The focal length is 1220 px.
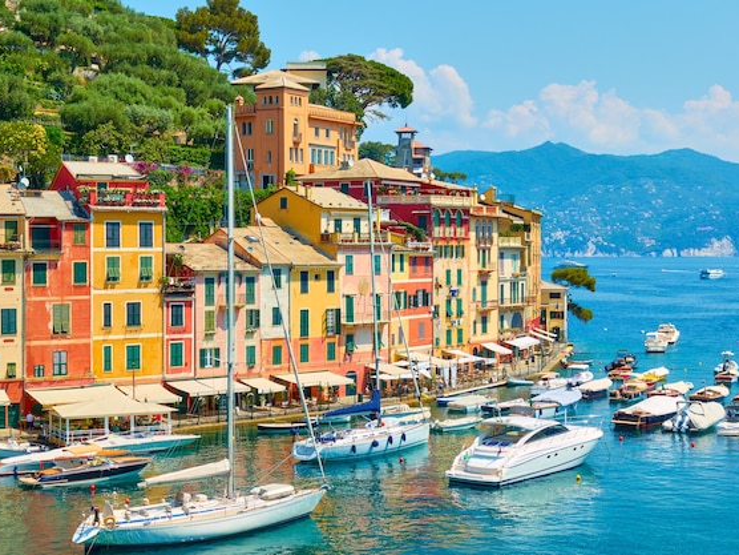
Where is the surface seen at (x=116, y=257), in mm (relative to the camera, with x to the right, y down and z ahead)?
(-14647, -1153, 70204)

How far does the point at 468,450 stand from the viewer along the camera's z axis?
61784 millimetres

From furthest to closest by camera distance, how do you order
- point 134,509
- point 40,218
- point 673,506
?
point 40,218 > point 673,506 > point 134,509

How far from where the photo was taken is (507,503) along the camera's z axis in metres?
57.2

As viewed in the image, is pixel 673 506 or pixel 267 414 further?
pixel 267 414

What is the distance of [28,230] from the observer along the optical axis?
67.7 metres

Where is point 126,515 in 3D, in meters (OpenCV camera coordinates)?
(-9.53, 9.35, 47.67)

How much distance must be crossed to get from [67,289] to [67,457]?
13744 millimetres

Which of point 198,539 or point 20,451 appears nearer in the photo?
point 198,539

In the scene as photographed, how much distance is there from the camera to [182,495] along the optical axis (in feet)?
161

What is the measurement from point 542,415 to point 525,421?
14042 millimetres

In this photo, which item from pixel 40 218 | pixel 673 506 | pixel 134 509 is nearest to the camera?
pixel 134 509

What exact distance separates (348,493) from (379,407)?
12.9 meters

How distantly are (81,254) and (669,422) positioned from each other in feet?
122

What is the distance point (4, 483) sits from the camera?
5699 centimetres

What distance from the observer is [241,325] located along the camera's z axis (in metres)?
76.5

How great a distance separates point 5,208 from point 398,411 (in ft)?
83.1

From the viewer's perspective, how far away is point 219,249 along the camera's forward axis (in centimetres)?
7845

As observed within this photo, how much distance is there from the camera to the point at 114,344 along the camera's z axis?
7039 cm

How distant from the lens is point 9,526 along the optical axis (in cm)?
5001

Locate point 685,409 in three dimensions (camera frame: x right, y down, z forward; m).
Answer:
(19.99, 8.34, 77.31)

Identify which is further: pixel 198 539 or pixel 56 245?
pixel 56 245

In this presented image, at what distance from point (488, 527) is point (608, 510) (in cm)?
711
